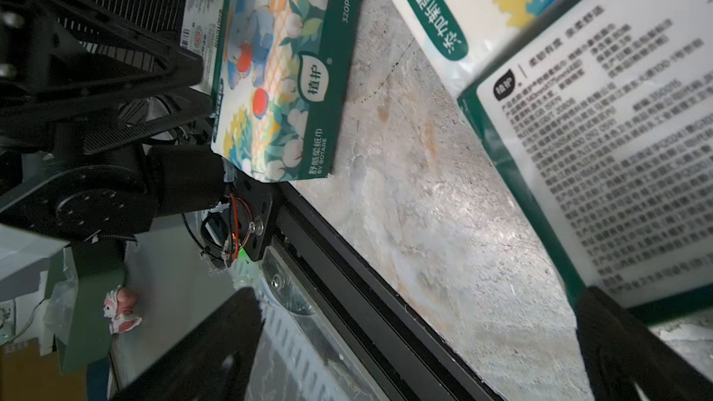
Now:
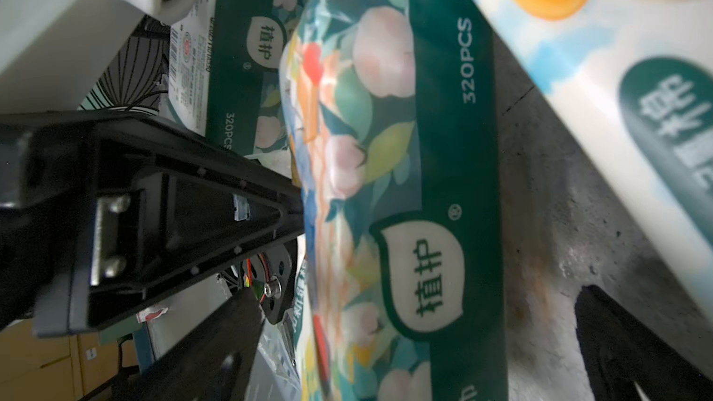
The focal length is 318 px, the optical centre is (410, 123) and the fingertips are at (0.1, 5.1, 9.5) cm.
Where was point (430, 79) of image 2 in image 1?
[332, 6]
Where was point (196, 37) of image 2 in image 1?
[207, 26]
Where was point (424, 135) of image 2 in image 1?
[324, 26]
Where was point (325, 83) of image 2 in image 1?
out of view
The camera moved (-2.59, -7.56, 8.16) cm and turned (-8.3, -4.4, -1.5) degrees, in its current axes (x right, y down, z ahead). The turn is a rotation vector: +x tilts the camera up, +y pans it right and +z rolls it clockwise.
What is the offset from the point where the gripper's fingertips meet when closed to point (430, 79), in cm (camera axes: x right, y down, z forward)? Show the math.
Match in image 1: (332, 6)
Lens distortion: small, but non-square pixels can throw off triangulation
Depth ≈ 8.3 cm
Right of the camera = (x − centre x) × depth / focal length = (430 − 410) × 8.3 / 318 = 0.5 cm
Down from the camera = (y − centre y) × depth / focal length = (79 − 123) × 8.3 / 318 = -1.1 cm
Offset = (right, down, depth) − fingertips = (0.5, -1.1, 8.3) − (0.1, 5.1, 9.5) = (0.4, -6.2, -1.2) cm
Between the fingers? no
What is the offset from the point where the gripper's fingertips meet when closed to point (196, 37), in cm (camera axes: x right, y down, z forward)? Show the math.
Match in image 1: (207, 26)
Lens distortion: small
With the camera's turn undone = (207, 26) rotated by (8.3, 4.4, 1.5) degrees = (233, -26)
Shift in y = -26 − 37 = -63 px
Pixels from centre = -26 − 123 = -149 px
Depth = (focal length × move down − pixels from centre × move ahead) / shift = (318 × (-7.56) − (-149) × 8.16) / (-63) = (-2404.08 − (-1215.84)) / (-63) = -1188.24 / (-63) = 18.9 cm
Right of the camera ≈ -12.8 cm
Down from the camera ≈ -4.9 cm
Offset = (right, down, depth) − fingertips = (-12.8, -4.9, 18.9) − (0.1, 5.1, 9.5) = (-12.9, -10.0, 9.4) cm
Between the fingers? no
